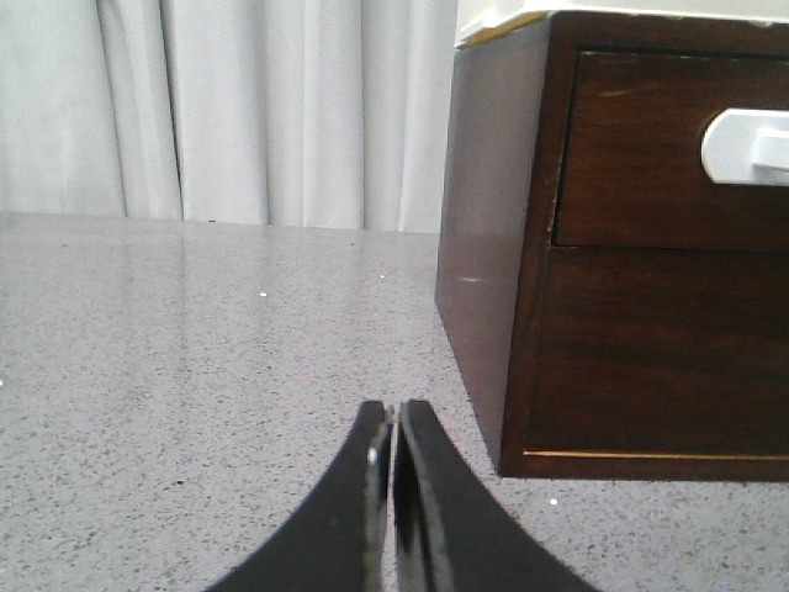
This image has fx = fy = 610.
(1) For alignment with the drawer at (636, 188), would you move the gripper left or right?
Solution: Right.
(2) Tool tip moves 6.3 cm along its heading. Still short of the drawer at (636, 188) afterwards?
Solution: Yes.
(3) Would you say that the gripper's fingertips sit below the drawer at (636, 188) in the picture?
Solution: Yes.
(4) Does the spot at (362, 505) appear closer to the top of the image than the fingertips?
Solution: No.
